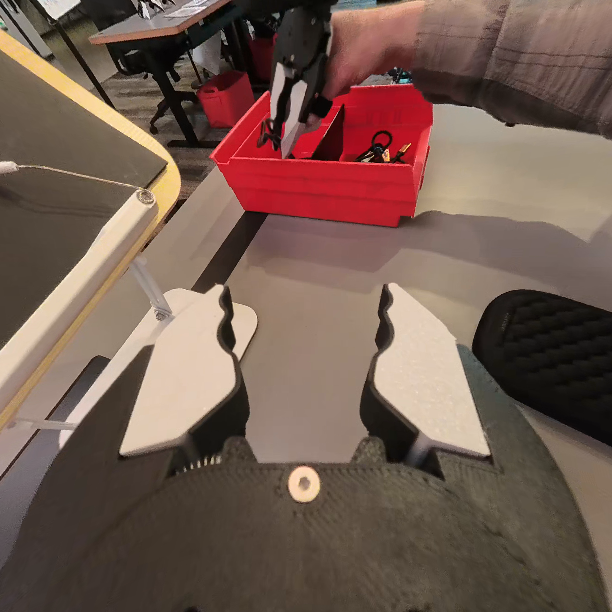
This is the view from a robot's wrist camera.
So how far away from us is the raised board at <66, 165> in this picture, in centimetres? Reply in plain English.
Measured from the camera, the raised board at <66, 165> is 19.0 cm away.
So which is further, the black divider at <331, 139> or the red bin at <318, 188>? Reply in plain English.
Between the black divider at <331, 139> and the red bin at <318, 188>, the greater distance from the camera belongs to the black divider.
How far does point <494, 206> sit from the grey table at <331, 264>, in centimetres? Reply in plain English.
The Euclidean distance from the grey table at <331, 264> to point <494, 206> measures 25.5 cm.
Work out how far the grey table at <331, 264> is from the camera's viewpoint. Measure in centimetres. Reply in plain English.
The camera sees the grey table at <331, 264> at a depth of 36.6 cm.
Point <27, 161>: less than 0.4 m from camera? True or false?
True
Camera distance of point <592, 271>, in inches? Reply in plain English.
The camera is separated from point <592, 271> by 11.8 in.
